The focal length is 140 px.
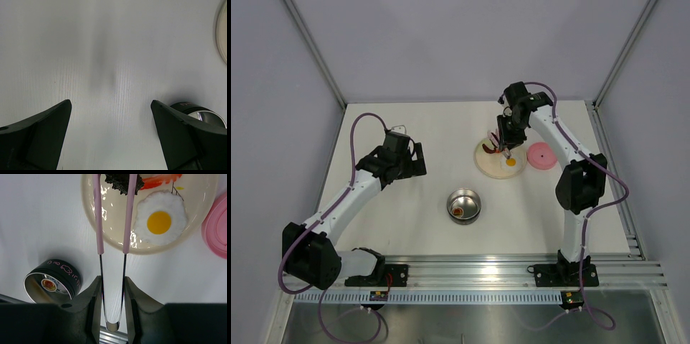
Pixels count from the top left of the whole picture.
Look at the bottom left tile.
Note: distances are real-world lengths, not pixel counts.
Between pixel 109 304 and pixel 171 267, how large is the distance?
7.65 inches

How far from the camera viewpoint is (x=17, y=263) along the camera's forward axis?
0.373 m

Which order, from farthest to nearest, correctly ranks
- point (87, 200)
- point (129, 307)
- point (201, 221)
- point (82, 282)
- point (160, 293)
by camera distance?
1. point (82, 282)
2. point (160, 293)
3. point (87, 200)
4. point (201, 221)
5. point (129, 307)

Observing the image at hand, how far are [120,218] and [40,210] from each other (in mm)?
168

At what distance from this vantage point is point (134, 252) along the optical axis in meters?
0.276

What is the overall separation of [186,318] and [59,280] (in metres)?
0.283

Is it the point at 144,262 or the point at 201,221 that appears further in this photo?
the point at 144,262

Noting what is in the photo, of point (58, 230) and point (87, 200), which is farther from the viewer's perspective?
point (58, 230)

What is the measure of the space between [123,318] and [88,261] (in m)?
0.204

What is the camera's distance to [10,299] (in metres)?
0.465

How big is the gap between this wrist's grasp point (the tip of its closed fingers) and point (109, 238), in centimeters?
14.2

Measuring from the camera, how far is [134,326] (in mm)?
67

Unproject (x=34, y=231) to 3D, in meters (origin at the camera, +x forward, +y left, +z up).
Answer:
(0.311, 0.181, 0.066)

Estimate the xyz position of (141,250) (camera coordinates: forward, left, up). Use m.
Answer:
(0.273, -0.053, 0.020)

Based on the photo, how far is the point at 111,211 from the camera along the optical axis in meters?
0.250

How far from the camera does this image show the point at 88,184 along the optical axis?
23.5 centimetres

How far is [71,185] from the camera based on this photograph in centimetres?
24.7

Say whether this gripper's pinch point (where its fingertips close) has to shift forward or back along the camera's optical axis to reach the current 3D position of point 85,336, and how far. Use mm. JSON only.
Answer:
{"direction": "back", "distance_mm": 84}

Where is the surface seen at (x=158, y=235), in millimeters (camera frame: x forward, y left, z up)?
(248, -78, 45)

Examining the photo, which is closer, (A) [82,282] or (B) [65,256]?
(B) [65,256]

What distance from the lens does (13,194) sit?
0.276 meters

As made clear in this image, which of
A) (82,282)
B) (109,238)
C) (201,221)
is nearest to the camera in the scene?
(201,221)

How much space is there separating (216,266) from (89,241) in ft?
0.854

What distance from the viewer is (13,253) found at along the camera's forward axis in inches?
14.06

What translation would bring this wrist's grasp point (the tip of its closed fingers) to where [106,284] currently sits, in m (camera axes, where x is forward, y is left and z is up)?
(0.199, 0.021, -0.041)

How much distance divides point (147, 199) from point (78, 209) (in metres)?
0.128

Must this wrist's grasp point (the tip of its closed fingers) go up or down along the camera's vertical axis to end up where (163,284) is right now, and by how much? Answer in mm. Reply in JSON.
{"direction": "down", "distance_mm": 36}
